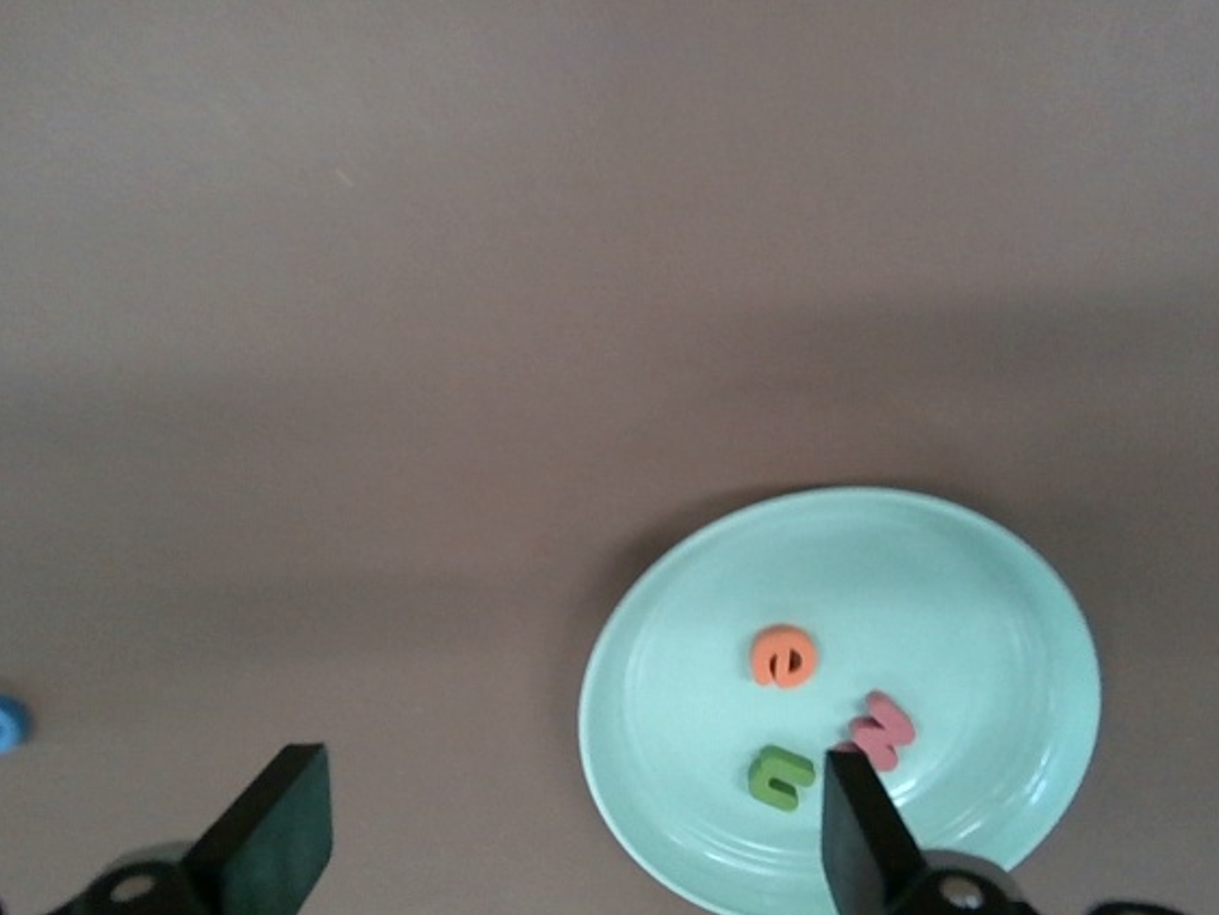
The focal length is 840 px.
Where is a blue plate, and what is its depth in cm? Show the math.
Position in the image: (929, 610)
Opposite edges: (592, 794), (1080, 611)
Apparent span = sqrt((1080 - 592)^2 + (794 - 611)^2) = 521 px
Physical span: about 19.7 cm
Depth = focal length * physical span / apparent span = 840 * 19.7 / 521 = 31.8 cm
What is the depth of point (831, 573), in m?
0.32
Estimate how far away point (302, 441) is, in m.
0.32
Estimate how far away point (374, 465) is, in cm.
31.8
